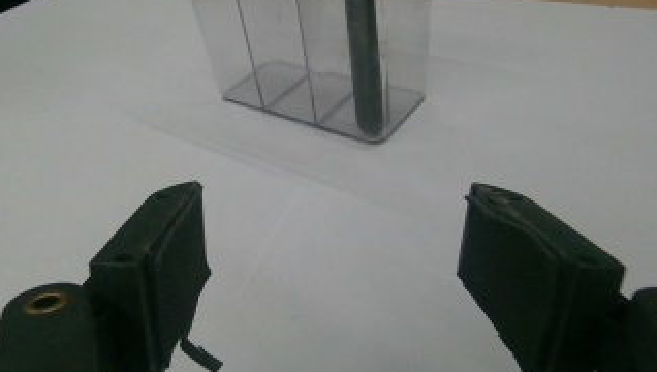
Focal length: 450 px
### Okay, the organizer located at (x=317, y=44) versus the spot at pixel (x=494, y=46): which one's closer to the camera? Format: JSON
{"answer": "organizer located at (x=317, y=44)"}

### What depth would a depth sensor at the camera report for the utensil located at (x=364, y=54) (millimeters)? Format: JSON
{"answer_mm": 214}

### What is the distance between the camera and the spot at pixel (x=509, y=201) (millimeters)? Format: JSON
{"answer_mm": 94}

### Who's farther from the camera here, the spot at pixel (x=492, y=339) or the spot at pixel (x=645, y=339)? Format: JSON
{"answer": "spot at pixel (x=492, y=339)"}

